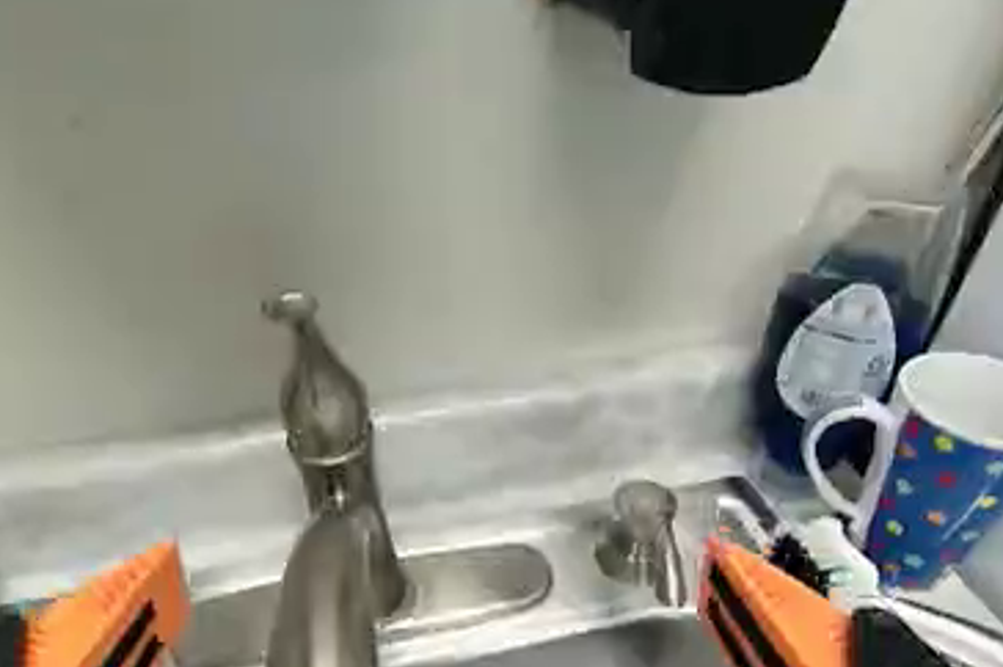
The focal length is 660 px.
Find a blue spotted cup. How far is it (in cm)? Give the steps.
Location: (971, 431)
Opposite edges: (896, 383), (999, 516)
Apparent size = sqrt((999 - 896)**2 + (516 - 383)**2) = 168 px
Physical size ~ 9.6 cm
Distance from the camera = focal length * physical size / apparent size = 660 * 9.6 / 168 = 37.7 cm
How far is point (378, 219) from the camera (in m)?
0.393
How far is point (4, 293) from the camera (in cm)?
37.7
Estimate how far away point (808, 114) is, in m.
0.398
